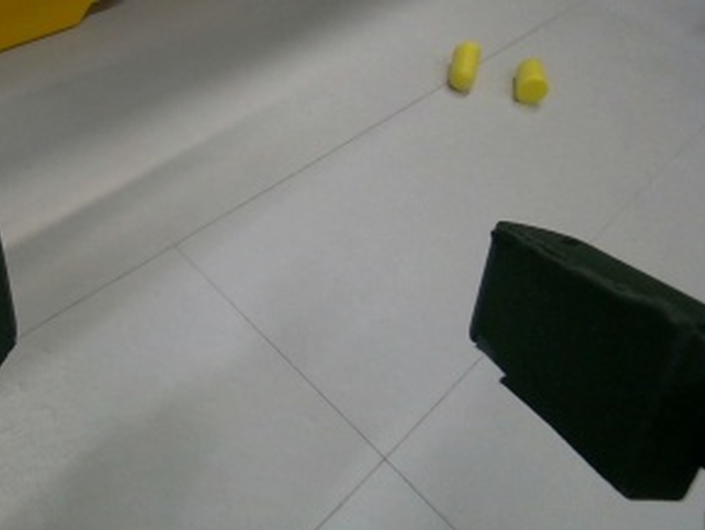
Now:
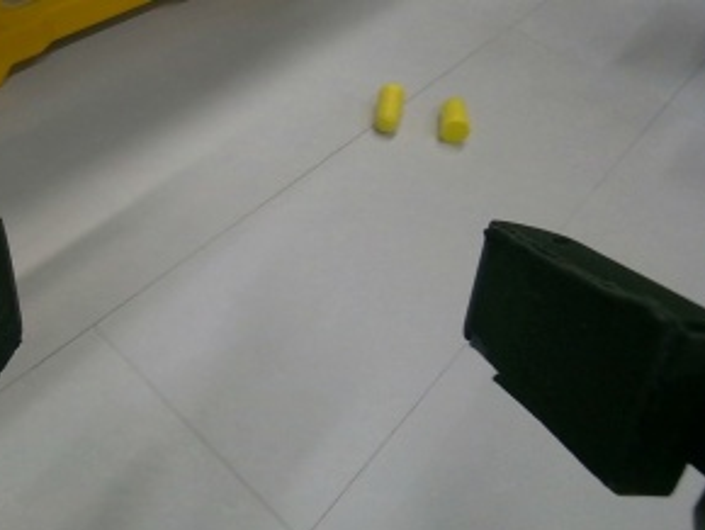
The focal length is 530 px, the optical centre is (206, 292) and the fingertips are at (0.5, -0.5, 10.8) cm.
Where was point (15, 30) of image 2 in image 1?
out of view
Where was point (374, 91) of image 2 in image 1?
[450, 49]
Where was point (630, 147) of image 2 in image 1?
out of view
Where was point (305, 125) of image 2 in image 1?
[379, 78]
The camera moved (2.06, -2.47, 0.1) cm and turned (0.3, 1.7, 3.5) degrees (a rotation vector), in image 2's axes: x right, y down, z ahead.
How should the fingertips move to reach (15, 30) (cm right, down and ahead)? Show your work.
In image 1: out of view, so can't triangulate
Depth by eye ≈ 23.2 cm
Right of the camera ≈ -8.5 cm
Down from the camera ≈ -11.6 cm
From the fingertips = (right, down, depth) - fingertips = (-8.5, -11.6, 23.2) - (0.5, -0.5, 10.8) = (-9.0, -11.1, 12.4) cm
Between the fingers? no
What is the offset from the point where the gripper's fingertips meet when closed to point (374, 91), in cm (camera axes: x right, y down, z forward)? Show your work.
In image 1: (450, 49)
Lens distortion: small
Corrected for the turn = (450, 49) rotated by (-0.3, -1.7, -3.5) degrees = (416, 42)
Disparity in y = 42 - 91 = -49 px
Pixels from centre = 42 - 292 = -250 px
Depth = (focal length × move down - pixels from centre × move ahead) / disparity = (530 × (-2.47) - (-250) × 0.1) / (-49) = (-1309.1 - (-25)) / (-49) = -1284.1 / (-49) = 26.2 cm
Right of the camera = (x - centre x) × depth / focal length = (374 - 206) × 26.2 / 530 = 8.3 cm
Down from the camera = (y - centre y) × depth / focal length = (91 - 292) × 26.2 / 530 = -9.9 cm
From the fingertips = (right, down, depth) - fingertips = (8.3, -9.9, 26.2) - (0.5, -0.5, 10.8) = (7.8, -9.4, 15.4) cm
Between the fingers? no
